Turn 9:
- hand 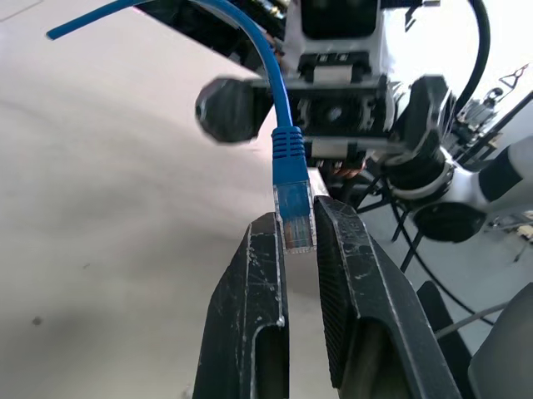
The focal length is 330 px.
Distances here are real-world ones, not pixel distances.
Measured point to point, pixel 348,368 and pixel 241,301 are 2.5 cm apart.
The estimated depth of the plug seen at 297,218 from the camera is 9.9 cm.
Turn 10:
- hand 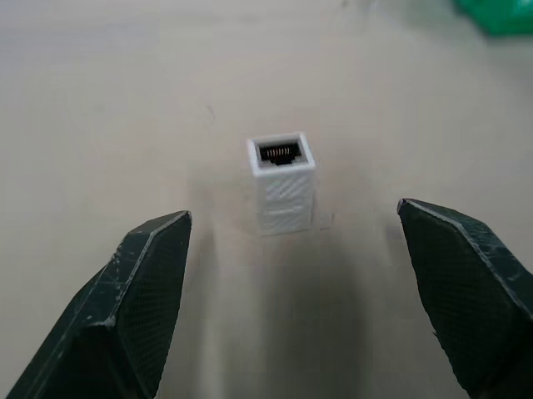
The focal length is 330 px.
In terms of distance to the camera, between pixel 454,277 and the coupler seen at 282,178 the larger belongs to the coupler seen at 282,178.
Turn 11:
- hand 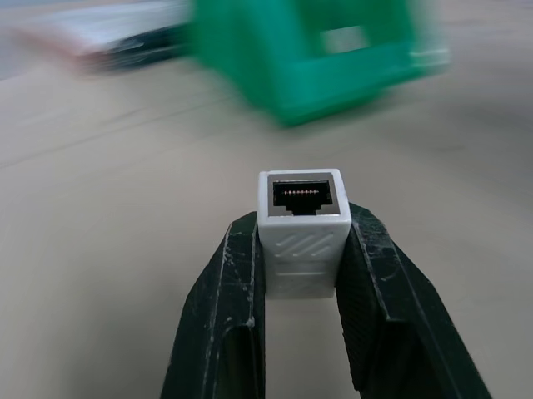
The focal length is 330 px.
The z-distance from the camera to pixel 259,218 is 7.5 cm.
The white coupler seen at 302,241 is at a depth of 7.6 cm.
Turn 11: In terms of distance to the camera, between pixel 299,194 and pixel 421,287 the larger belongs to pixel 299,194.
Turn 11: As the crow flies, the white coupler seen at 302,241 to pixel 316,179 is 1.6 cm.
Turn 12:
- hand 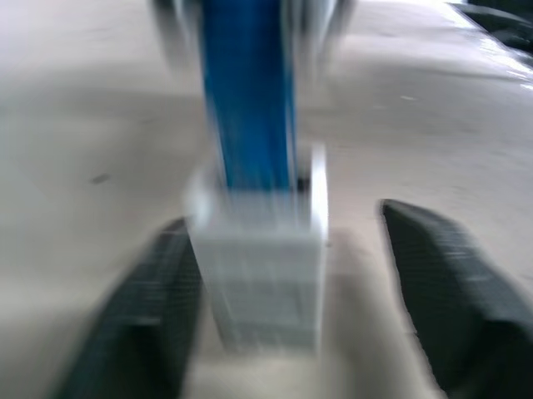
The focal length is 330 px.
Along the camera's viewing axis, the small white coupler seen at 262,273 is 7.1 cm out.
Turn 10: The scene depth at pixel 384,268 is 10.7 cm.
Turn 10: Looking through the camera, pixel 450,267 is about 7.2 cm away.
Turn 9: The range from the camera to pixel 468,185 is 31.7 cm.
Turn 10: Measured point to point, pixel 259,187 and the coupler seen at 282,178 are 0.7 cm apart.
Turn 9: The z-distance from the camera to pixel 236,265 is 7.0 cm.
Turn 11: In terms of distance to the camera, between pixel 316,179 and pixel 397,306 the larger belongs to pixel 316,179.
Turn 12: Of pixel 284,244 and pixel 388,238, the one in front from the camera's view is pixel 284,244.
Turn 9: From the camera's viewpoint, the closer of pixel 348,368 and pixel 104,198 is pixel 348,368.
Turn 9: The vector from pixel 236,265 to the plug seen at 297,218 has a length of 3.4 cm.
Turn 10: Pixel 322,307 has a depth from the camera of 10.1 cm.
